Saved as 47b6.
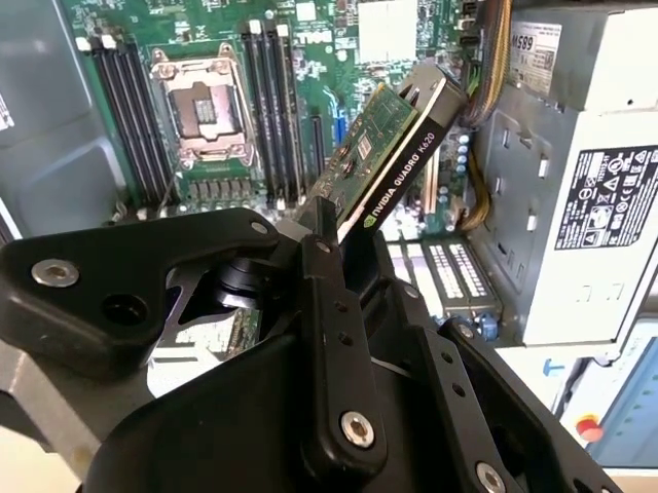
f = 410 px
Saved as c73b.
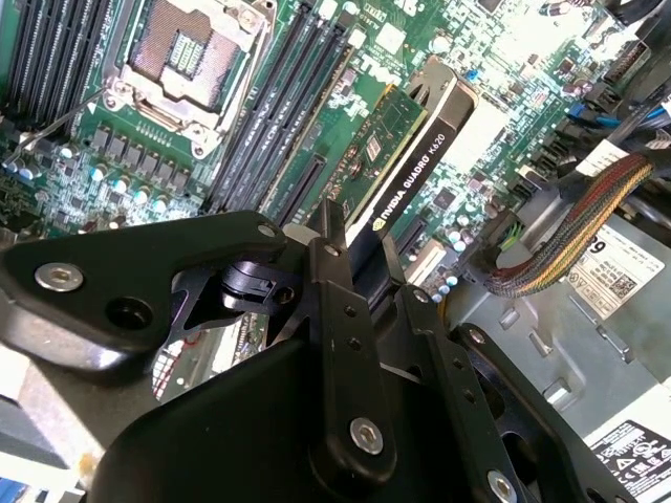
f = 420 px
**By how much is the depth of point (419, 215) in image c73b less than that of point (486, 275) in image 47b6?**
7.3 cm

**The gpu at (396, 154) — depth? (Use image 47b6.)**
13.3 cm

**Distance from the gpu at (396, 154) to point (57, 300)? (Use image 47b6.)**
10.3 cm

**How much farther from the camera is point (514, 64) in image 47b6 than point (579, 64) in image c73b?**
4.1 cm

